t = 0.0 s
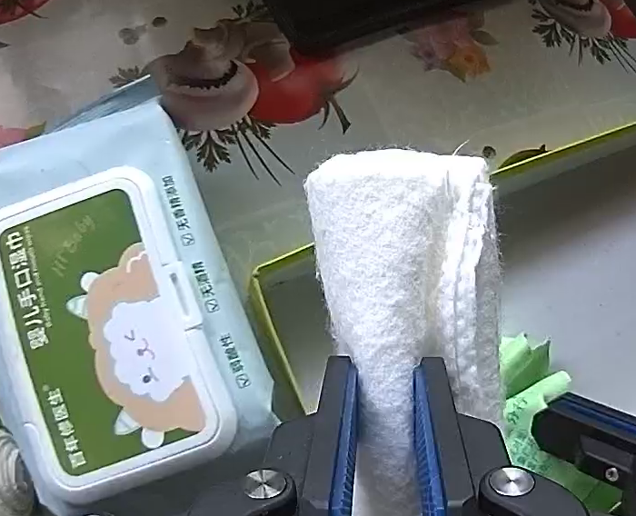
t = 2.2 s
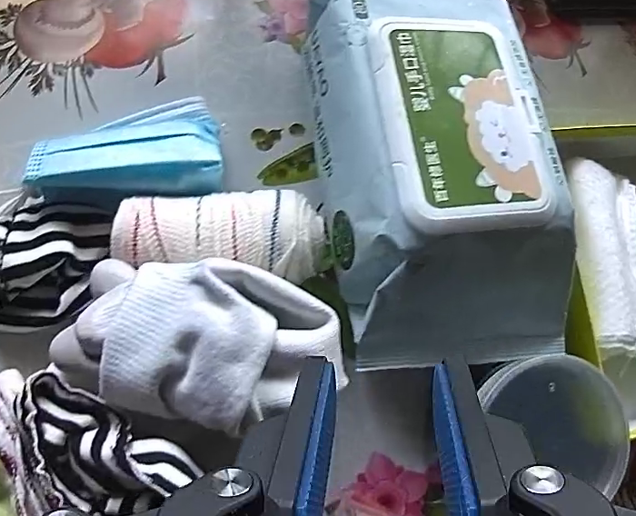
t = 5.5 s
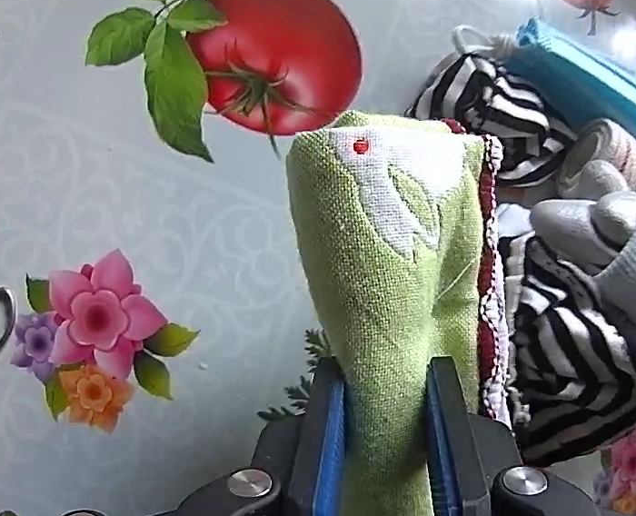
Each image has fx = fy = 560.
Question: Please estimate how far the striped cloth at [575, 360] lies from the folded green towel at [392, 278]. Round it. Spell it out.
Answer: Nine centimetres

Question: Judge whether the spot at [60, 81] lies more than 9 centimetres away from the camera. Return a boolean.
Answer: True

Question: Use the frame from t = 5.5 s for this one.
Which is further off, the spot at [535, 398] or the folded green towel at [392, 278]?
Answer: The spot at [535, 398]

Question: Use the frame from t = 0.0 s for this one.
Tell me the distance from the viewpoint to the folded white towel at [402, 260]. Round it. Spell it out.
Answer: Twelve centimetres

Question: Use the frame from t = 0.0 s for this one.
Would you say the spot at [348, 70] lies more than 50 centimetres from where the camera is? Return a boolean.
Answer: False

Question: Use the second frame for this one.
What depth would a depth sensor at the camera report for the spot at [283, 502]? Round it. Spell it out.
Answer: Eight centimetres

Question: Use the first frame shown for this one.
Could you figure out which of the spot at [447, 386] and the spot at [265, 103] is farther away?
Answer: The spot at [265, 103]

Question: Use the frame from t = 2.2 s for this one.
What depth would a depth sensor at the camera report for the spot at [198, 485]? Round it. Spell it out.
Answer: Eight centimetres

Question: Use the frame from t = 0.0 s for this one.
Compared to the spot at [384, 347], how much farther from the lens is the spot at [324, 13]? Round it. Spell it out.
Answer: Fifteen centimetres

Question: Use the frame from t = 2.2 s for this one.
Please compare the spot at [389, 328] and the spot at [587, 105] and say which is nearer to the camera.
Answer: The spot at [389, 328]

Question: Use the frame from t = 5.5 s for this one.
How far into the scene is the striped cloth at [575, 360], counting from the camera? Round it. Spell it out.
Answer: Sixteen centimetres

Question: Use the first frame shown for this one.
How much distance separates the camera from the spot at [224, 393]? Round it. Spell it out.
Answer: Sixteen centimetres

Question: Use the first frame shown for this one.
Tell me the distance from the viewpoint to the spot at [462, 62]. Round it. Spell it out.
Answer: Twenty-eight centimetres

